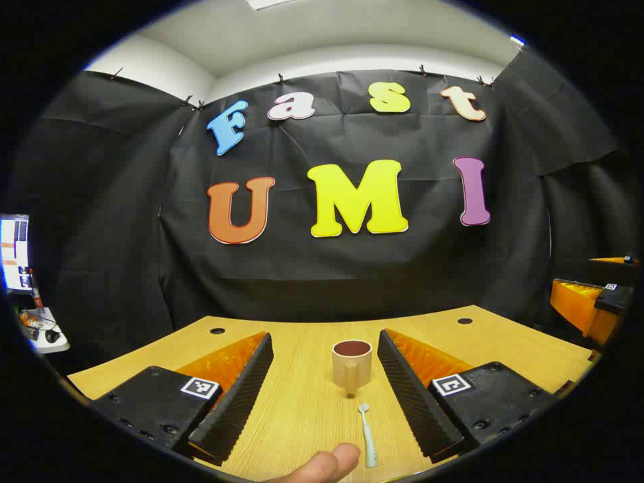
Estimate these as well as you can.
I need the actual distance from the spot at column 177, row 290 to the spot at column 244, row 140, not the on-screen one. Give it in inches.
30.6 in.

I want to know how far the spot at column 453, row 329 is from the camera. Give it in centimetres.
49.5 cm.

